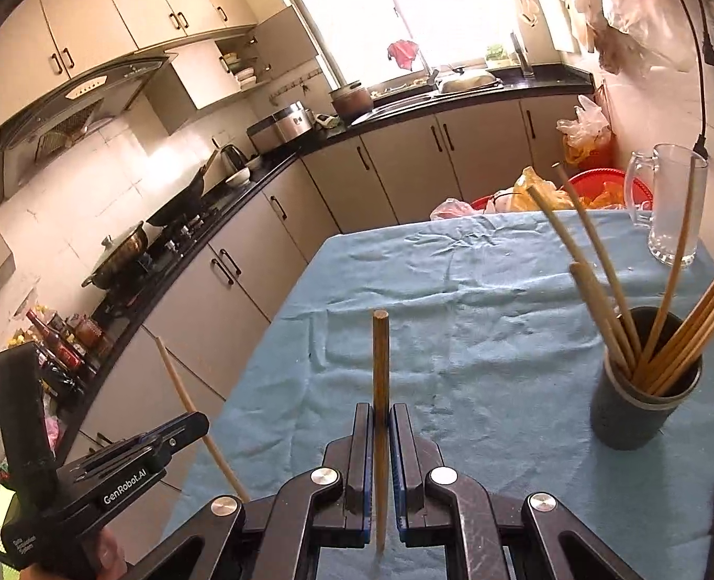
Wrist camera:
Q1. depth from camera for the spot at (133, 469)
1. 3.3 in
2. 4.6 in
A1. 2

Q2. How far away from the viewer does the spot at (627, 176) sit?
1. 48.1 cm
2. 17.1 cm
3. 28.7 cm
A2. 3

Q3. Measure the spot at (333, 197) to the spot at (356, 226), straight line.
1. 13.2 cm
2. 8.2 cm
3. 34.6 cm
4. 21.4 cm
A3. 4

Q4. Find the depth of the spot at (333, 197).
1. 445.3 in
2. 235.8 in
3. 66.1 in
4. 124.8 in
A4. 3

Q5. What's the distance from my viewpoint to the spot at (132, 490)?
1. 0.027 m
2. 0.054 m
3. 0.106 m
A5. 3

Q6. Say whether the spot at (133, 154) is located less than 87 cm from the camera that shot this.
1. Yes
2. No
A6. 2

